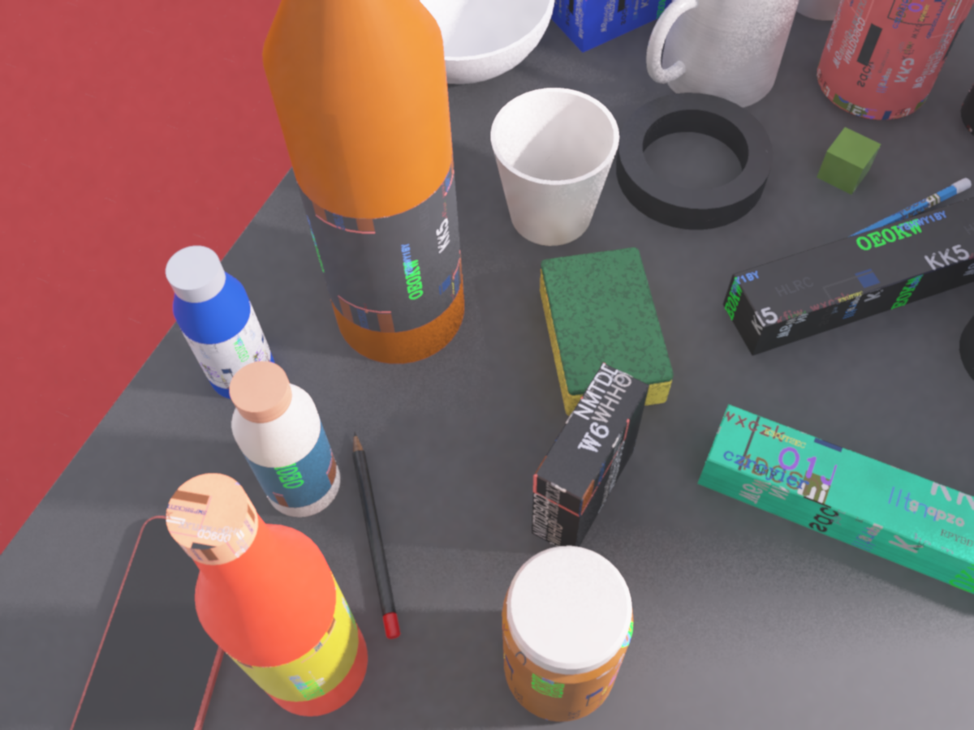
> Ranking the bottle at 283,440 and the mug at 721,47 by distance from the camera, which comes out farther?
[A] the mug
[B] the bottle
A
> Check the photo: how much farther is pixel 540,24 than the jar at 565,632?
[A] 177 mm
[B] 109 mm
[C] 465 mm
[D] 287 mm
D
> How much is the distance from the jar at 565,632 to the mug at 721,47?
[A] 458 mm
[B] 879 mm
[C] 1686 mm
A
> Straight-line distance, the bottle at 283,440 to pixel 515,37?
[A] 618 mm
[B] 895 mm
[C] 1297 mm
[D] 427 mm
D
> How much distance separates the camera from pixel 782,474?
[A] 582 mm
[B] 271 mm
A
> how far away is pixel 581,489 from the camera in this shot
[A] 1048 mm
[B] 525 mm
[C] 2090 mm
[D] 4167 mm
B
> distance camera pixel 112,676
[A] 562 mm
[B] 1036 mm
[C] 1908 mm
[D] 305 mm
A
